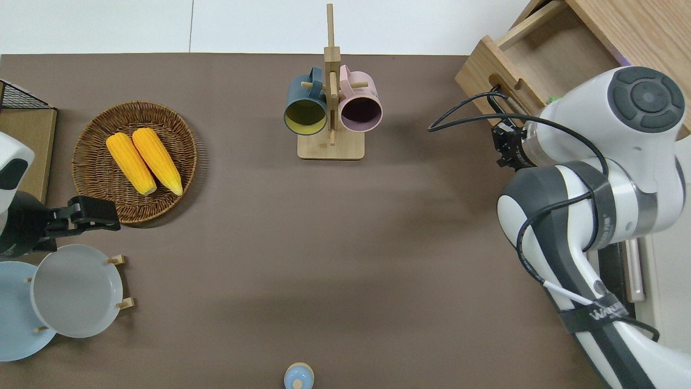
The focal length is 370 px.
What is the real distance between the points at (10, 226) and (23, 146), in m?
0.08
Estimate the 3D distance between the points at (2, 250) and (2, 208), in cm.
5.5
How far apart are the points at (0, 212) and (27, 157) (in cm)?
5.5
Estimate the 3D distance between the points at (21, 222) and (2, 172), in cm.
6.5
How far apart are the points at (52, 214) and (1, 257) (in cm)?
6.0
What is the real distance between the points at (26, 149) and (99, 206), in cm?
11.6
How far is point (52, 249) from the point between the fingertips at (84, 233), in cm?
4.4
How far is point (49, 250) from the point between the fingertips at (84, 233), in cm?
4.5
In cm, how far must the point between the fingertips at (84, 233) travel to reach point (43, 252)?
5.0
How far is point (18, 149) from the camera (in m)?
0.34
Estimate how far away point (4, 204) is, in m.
0.35
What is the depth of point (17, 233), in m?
0.37
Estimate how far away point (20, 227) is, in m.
0.38
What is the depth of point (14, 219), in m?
0.37
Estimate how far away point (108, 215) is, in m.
0.46
